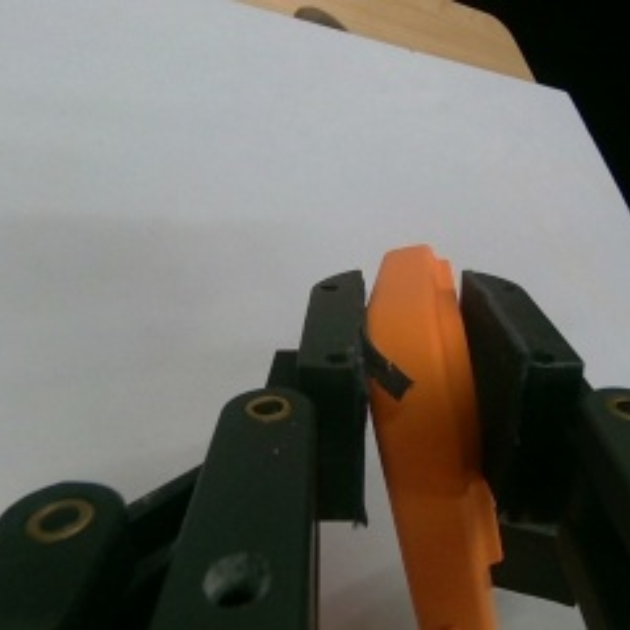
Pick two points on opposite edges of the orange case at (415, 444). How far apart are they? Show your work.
True size ≈ 1.6 cm
Opposite edges: (381, 450), (479, 433)
Size in the image = √((479 - 381)² + (450 - 433)²) = 99 px
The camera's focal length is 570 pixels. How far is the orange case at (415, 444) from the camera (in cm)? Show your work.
Depth = focal length × true size / size in the image = 570 × 1.6 / 99 = 9.2 cm
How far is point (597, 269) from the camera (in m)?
0.397
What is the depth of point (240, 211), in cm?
24.0
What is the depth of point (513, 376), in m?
0.081
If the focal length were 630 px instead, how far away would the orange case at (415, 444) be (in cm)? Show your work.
Depth = focal length × true size / size in the image = 630 × 1.6 / 99 = 10.2 cm
